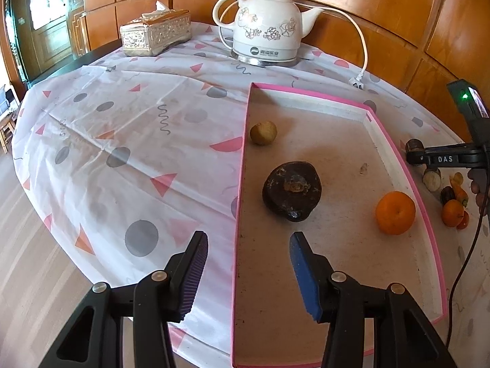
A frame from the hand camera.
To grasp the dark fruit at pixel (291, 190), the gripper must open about 4.4 cm.
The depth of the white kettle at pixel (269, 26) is 31.4 cm.
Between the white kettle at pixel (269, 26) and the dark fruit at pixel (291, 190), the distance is 33.7 cm.
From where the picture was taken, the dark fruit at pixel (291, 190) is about 15.8 cm away.
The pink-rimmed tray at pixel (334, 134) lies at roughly 25.2 cm from the camera.
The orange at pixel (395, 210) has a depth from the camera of 15.0 cm.
